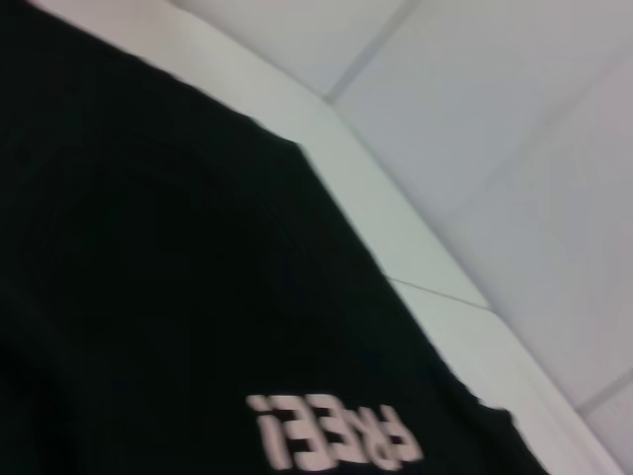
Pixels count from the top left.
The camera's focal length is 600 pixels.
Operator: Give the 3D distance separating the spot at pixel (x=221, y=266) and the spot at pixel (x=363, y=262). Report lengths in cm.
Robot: 27.2
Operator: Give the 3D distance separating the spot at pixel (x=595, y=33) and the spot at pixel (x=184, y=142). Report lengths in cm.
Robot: 76.4
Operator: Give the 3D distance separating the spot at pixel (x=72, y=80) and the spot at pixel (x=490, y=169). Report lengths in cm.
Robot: 76.1
